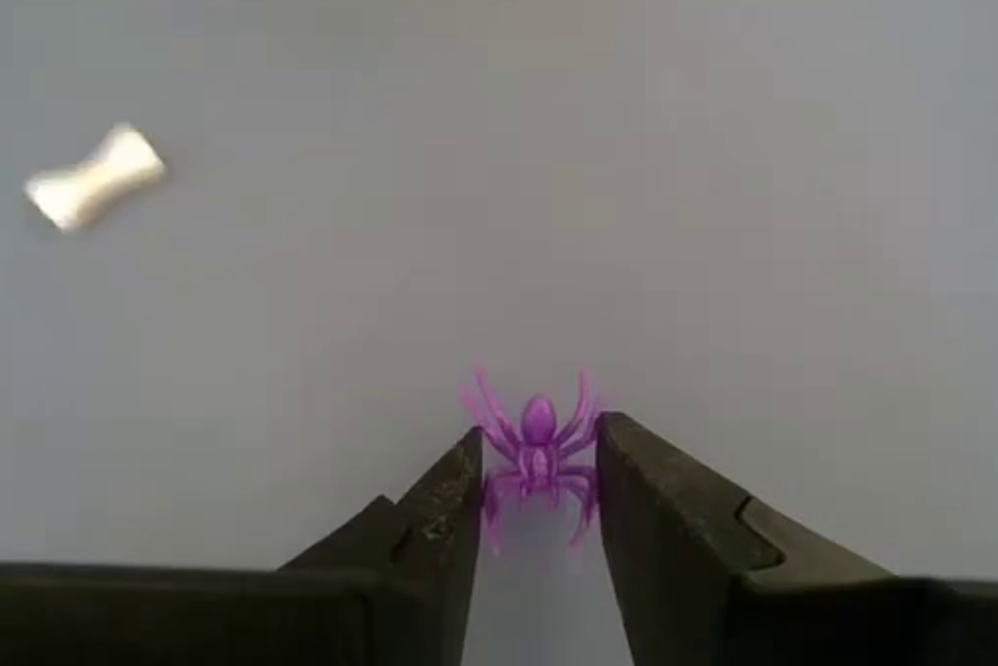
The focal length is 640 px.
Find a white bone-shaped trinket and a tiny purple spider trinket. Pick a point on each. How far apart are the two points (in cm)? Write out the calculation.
White bone-shaped trinket: at (97, 178), depth ≈ 13.1 cm
Tiny purple spider trinket: at (536, 445), depth ≈ 12.0 cm
Difference across the image ≈ 10.4 cm
Depth difference = 13.1 − 12.0 = 1.1 cm
Straight-line distance = √(difference across the image² + depth difference²) = √(10.4² + 1.1²) = 10.5 cm
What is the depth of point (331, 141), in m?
0.140
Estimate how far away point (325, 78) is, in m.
0.145
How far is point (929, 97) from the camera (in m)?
0.152
